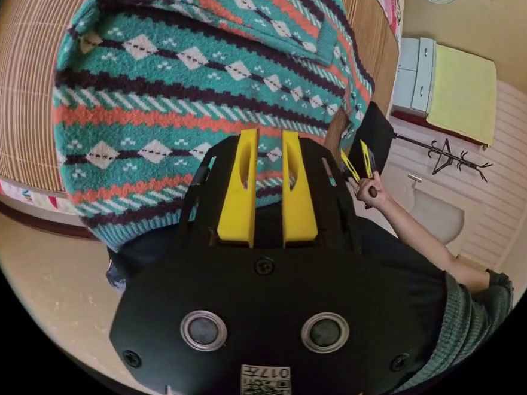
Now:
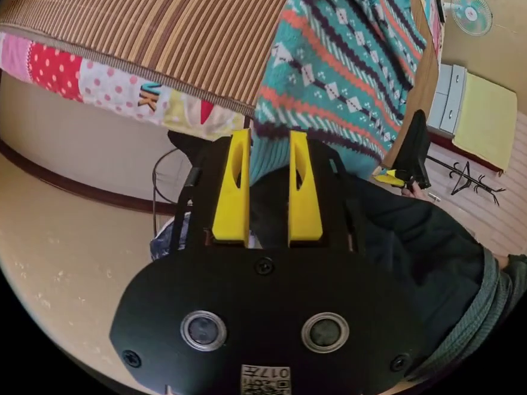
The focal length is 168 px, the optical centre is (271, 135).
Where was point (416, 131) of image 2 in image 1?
[368, 129]
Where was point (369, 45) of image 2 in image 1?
[220, 58]
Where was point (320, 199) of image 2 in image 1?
on the gripper
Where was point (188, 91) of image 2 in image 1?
[41, 191]
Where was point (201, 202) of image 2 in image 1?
on the gripper
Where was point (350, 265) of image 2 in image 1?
on the gripper
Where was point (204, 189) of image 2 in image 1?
on the gripper
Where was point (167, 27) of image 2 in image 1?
out of view
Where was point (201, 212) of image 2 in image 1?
on the gripper
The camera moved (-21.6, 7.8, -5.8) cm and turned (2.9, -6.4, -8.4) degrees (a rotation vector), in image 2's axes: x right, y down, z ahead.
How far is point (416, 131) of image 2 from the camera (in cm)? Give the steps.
In image 1: (368, 129)
Lens distortion: too large to triangulate
Depth by eye ≈ 57.2 cm
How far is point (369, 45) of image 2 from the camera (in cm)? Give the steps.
In image 1: (220, 58)
Lens distortion: too large to triangulate
Depth by eye ≈ 26.3 cm
